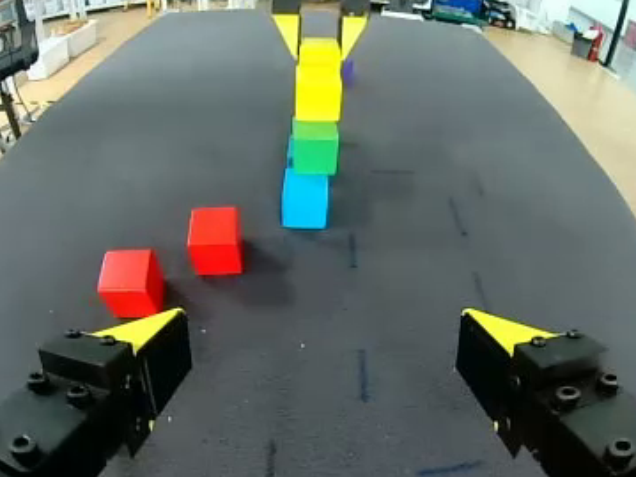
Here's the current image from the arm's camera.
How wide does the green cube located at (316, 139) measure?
29 mm
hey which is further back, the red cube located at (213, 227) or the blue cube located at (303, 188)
the blue cube
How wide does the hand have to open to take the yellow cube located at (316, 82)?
30 mm
